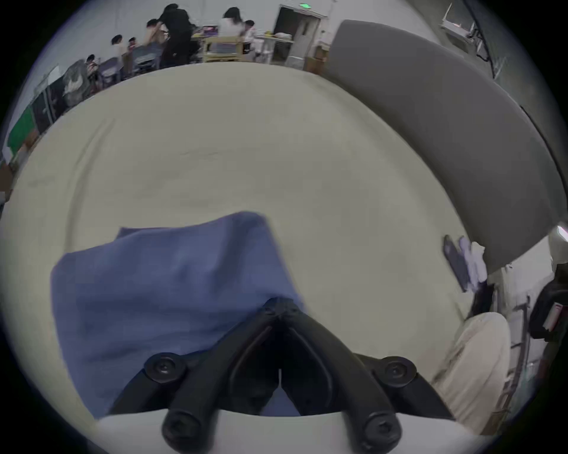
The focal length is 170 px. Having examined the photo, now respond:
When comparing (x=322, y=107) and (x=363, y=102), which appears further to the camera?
(x=363, y=102)

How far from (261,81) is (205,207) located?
1.661ft

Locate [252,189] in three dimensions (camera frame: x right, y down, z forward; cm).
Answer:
(-3.5, -4.3, 18.1)

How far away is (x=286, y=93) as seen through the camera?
369 mm

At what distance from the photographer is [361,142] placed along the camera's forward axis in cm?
31.6

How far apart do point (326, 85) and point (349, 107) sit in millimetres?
287

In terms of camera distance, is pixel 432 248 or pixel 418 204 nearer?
pixel 432 248

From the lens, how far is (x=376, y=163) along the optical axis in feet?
0.95

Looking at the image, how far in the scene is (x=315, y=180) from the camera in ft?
0.70

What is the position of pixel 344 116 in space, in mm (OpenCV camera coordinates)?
(169, -313, 384)

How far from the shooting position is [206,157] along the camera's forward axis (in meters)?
0.19

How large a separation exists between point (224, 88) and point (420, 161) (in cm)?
64.2

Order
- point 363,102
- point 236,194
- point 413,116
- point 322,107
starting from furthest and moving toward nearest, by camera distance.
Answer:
point 363,102, point 413,116, point 322,107, point 236,194

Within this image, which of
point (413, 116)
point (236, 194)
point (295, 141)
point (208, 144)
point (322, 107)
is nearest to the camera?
point (236, 194)

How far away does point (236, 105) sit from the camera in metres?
0.27

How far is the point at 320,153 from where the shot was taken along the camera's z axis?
24.9cm

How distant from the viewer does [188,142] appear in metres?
0.19

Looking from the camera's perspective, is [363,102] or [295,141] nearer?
[295,141]

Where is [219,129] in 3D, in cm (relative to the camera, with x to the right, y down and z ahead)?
(-10.2, -15.3, 22.1)

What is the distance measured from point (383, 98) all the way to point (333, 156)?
2.159ft

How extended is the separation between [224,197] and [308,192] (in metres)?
0.10

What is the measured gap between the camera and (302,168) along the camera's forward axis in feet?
0.72

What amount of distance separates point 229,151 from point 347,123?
324 mm
